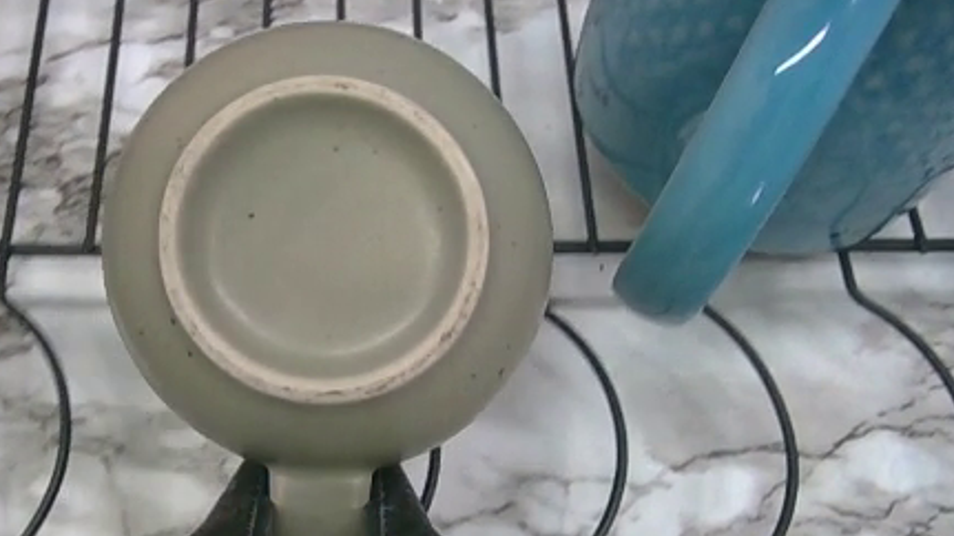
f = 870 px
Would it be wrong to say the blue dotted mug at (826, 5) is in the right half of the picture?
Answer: No
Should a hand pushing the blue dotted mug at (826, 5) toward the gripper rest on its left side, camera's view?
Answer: No
